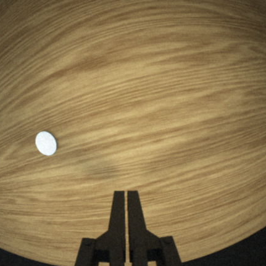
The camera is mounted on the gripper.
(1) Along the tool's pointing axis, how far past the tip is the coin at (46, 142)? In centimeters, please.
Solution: Depth-wise, along the approach, the coin at (46, 142) lies in front of the fingers by 2.7cm.
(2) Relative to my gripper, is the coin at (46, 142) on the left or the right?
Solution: From the hand's current position, the coin at (46, 142) is to the left.
